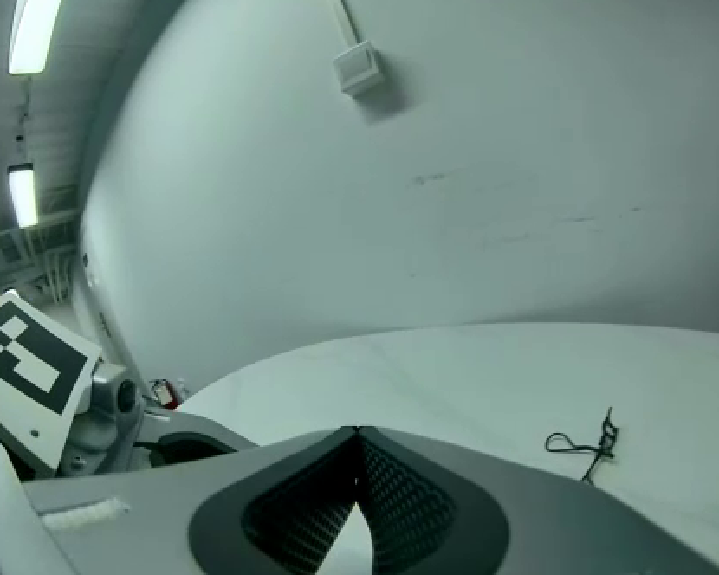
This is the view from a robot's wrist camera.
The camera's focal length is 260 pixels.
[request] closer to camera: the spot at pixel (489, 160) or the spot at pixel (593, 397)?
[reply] The spot at pixel (593, 397)
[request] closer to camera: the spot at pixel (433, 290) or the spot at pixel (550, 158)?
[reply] The spot at pixel (550, 158)
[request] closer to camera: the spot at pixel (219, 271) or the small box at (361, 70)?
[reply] The small box at (361, 70)
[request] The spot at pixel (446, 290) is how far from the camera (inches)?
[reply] 21 inches
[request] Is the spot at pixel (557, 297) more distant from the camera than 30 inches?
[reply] Nope
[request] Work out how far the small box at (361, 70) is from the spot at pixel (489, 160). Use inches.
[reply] 12 inches
